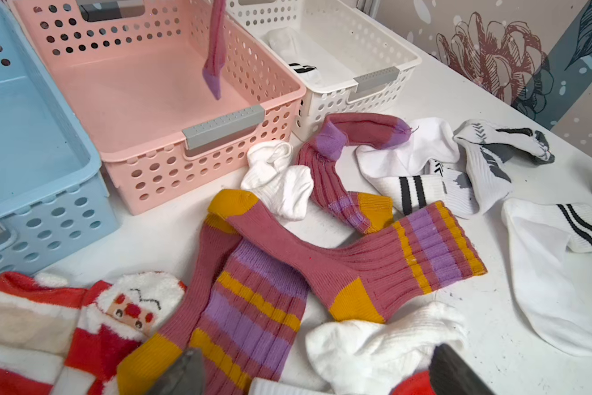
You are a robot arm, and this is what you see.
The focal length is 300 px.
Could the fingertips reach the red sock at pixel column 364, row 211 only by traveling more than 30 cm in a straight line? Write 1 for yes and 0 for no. 0
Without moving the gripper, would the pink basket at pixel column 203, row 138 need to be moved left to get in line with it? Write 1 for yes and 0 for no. 0
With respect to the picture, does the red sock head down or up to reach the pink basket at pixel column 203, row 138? Up.
